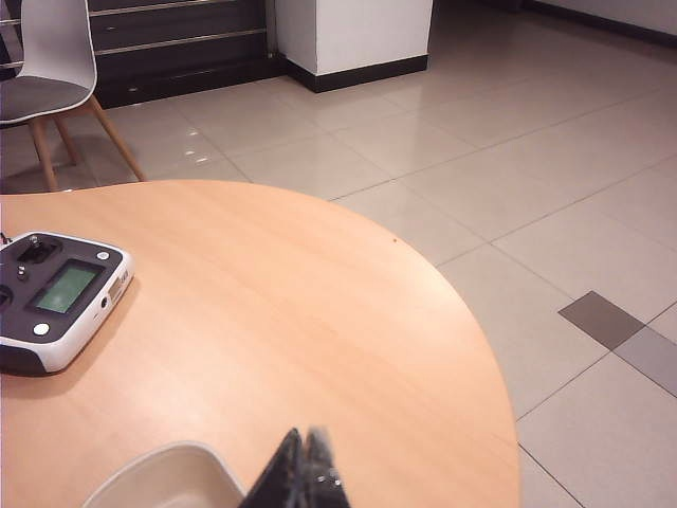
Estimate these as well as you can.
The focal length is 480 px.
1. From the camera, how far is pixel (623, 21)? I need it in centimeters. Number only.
433.6
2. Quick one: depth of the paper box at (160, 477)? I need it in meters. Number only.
0.400
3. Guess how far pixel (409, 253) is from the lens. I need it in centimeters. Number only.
66.6
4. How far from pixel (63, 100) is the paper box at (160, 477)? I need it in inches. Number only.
72.7
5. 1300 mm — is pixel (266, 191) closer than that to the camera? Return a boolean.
true
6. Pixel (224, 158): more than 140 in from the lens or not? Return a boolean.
false
